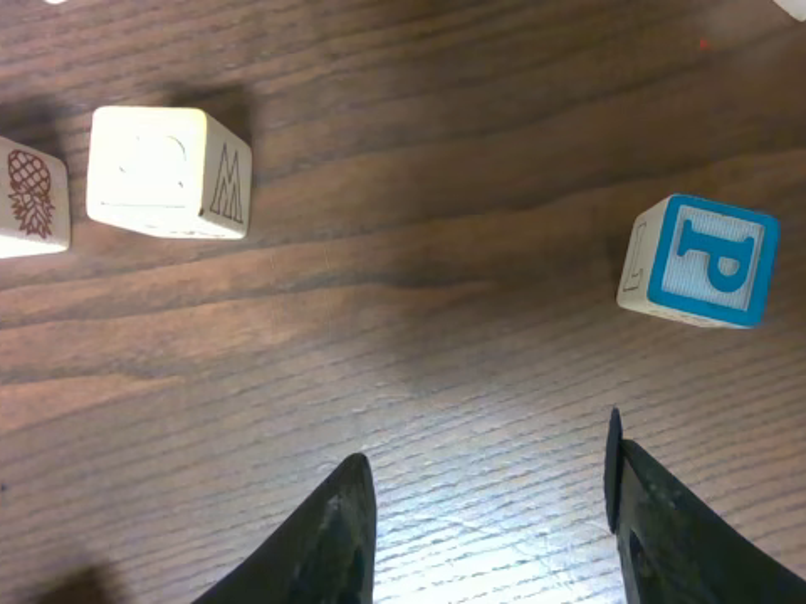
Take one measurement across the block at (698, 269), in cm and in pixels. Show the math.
Real span ~ 3.1 cm
Opposite edges: (686, 321), (714, 202)
Span in pixels = sqrt((714 - 686)**2 + (321 - 202)**2) = 122 px
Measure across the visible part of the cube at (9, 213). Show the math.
Real span ~ 3.2 cm
Opposite edges: (9, 141), (9, 255)
Span in pixels = 255 - 141 = 114 px
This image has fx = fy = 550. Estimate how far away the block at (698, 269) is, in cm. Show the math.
Depth = focal length * real span / span in pixels = 550 * 3.1 / 122 = 14.0 cm
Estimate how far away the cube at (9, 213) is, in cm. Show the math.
Depth = focal length * real span / span in pixels = 550 * 3.2 / 114 = 15.4 cm
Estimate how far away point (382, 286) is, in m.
0.168
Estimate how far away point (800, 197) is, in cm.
16.9
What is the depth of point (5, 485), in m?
0.165
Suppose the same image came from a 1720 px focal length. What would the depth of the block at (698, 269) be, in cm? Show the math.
Depth = focal length * real span / span in pixels = 1720 * 3.1 / 122 = 43.7 cm
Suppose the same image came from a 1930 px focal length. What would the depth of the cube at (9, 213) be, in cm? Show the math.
Depth = focal length * real span / span in pixels = 1930 * 3.2 / 114 = 54.2 cm
